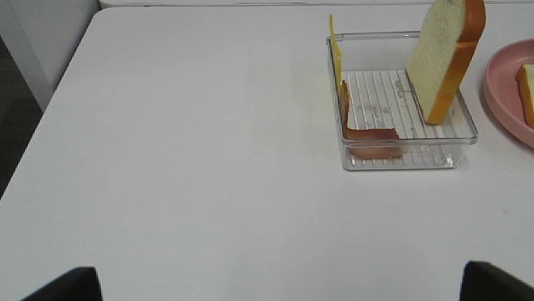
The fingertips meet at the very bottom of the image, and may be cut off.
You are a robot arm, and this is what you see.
Query: how far is the top bread slice near [455, 22] in front of gripper along the direction its pointing
(in mm) Number only.
Result: 369
Query: The gripper should point straight at the top bread slice near [455, 22]. How far must it move in each in-plane direction? (in mm) Number only. Positive means right and up.
Result: (+180, +59)
